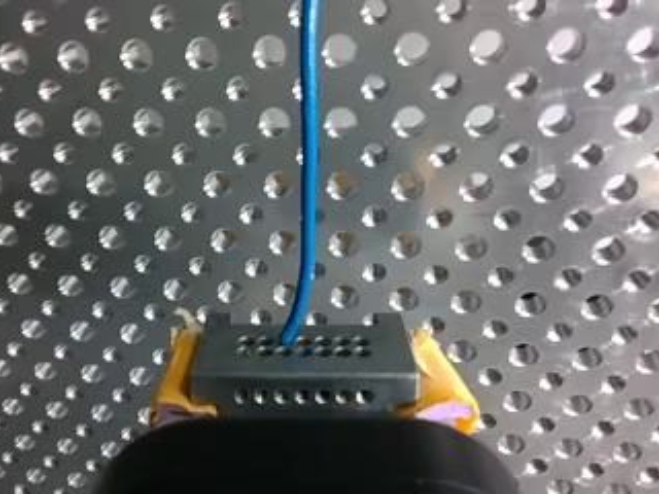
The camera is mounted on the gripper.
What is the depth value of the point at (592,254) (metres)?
Its depth is about 0.197 metres.
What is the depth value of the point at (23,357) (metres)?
Its depth is about 0.240 metres.
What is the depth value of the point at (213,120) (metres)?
Its depth is about 0.190 metres.
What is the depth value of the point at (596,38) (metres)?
Its depth is about 0.170 metres.
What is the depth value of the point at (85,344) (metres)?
Its depth is about 0.234 metres.
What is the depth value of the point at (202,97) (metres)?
Its depth is about 0.187 metres.
